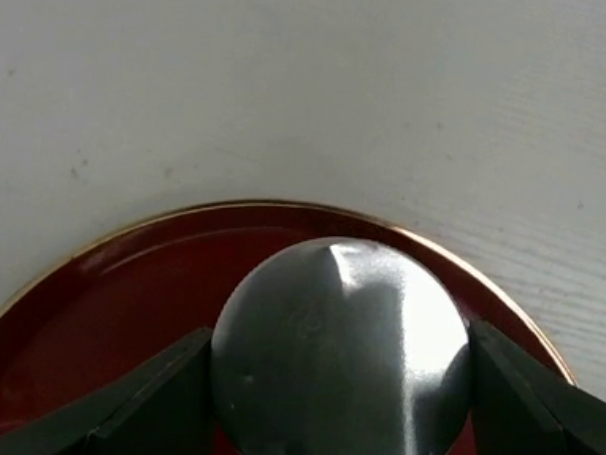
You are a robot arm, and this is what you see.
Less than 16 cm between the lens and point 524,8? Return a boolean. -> false
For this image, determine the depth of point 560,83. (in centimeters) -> Maybe 29.3 cm.
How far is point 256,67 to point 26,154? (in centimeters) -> I'd say 11.7 cm.
